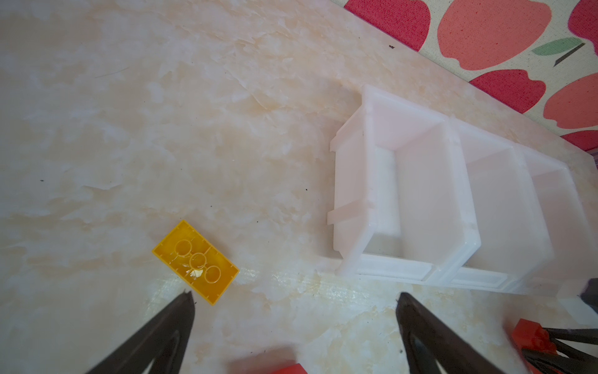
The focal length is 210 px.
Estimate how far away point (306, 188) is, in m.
0.252
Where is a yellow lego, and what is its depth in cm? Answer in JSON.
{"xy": [183, 251], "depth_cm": 17.5}
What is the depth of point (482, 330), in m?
0.276
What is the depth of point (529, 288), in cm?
27.4
